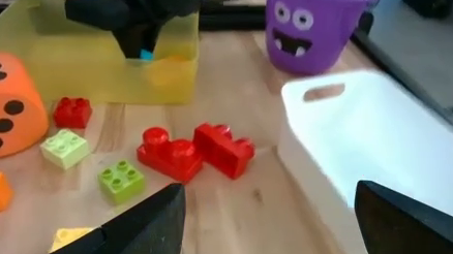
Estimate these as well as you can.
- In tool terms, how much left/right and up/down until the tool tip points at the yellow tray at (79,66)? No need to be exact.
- 203 millimeters to the left, then 3 millimeters up
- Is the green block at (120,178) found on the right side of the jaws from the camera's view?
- No
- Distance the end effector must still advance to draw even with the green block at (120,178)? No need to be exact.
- 188 millimeters
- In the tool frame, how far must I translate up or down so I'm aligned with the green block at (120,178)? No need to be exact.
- 86 millimeters down
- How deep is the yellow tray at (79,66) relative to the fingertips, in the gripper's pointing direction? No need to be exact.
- 291 millimeters
